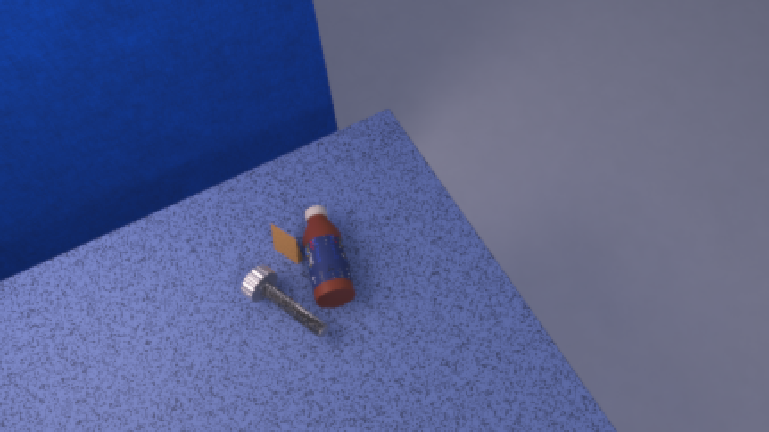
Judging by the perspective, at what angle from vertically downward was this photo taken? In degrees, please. 31
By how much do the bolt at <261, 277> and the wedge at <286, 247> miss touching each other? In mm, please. 36
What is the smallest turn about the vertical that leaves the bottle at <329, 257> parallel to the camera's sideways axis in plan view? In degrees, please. 76
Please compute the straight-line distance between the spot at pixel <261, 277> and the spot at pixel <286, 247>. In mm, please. 65
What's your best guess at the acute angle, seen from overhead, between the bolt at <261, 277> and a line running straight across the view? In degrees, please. 39
